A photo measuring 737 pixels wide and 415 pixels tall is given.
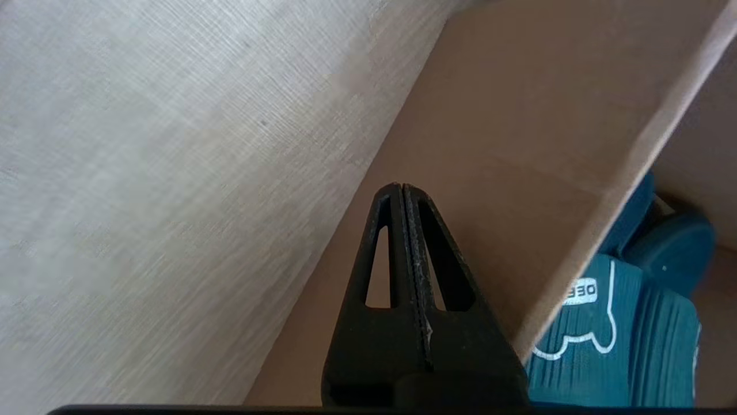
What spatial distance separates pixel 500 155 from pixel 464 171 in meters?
0.016

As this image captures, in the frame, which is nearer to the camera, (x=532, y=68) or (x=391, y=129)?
(x=532, y=68)

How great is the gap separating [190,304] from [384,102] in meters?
0.146

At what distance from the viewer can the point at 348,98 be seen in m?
0.183

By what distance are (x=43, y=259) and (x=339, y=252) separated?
0.133 metres

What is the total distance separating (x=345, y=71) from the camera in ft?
0.581

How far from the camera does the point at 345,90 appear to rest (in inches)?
7.11

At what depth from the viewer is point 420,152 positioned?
0.569ft

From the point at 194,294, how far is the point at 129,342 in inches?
1.65

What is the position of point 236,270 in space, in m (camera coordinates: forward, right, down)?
(0.198, -0.069, 0.031)

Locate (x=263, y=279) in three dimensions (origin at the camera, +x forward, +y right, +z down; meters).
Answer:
(0.205, -0.057, 0.037)

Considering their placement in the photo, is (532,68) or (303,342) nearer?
(532,68)

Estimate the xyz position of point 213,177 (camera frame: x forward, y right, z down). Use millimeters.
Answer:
(174, -72, -16)

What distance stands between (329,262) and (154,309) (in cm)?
9.2

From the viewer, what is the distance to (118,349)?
193 millimetres

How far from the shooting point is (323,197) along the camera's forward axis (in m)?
0.200

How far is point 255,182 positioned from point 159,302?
80mm

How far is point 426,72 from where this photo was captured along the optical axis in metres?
0.191

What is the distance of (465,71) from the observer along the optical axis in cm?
16.8

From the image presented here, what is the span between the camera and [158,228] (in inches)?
6.90
